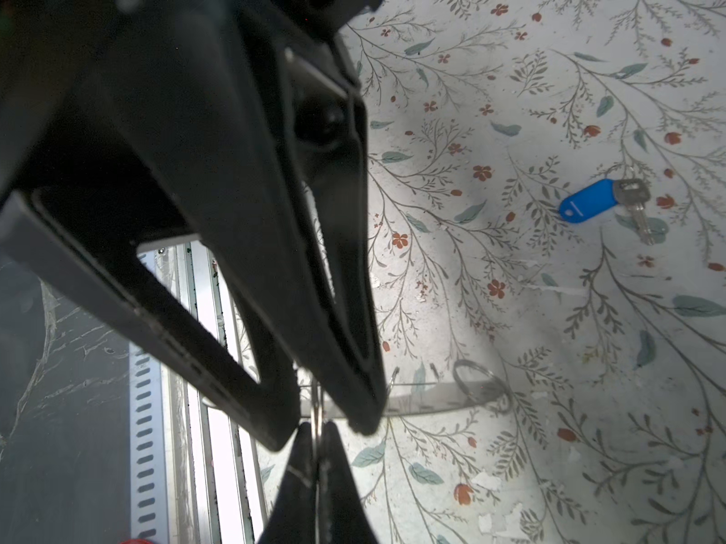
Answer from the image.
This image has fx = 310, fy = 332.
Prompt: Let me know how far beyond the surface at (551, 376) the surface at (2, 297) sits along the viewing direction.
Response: Just about 0.109 metres.

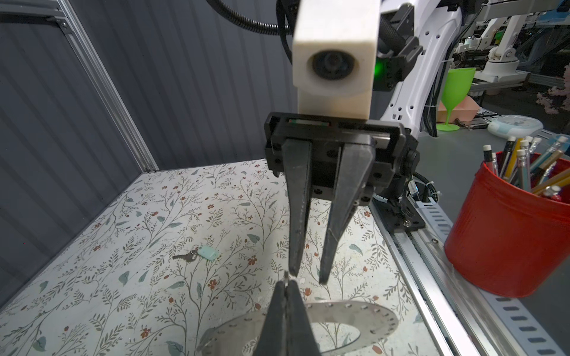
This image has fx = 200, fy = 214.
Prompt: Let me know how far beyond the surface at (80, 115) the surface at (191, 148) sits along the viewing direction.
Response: Just about 0.190 metres.

